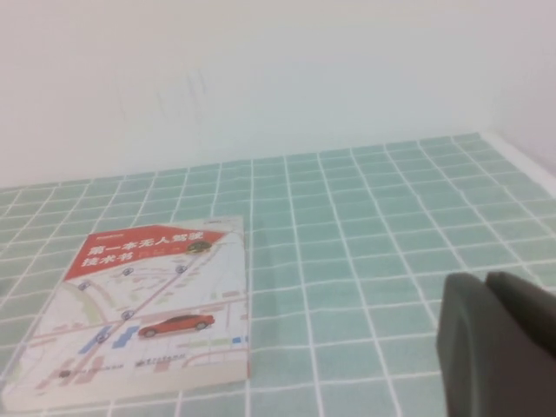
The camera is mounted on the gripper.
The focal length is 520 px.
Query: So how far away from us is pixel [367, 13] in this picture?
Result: 668 millimeters.
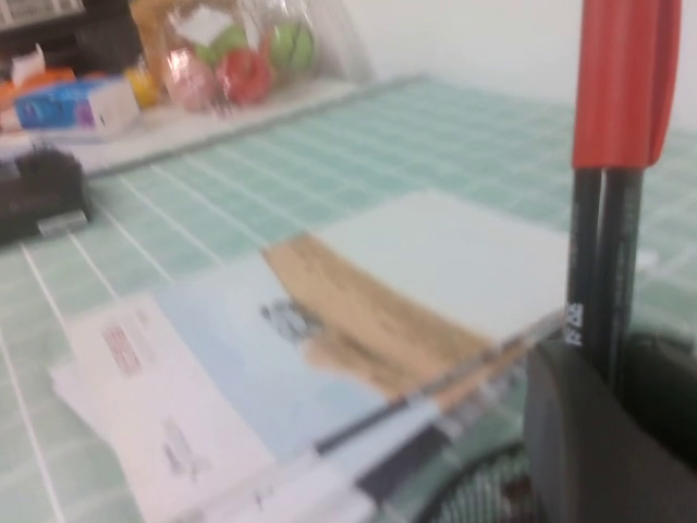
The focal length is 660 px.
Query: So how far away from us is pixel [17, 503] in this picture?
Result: 304 millimeters.
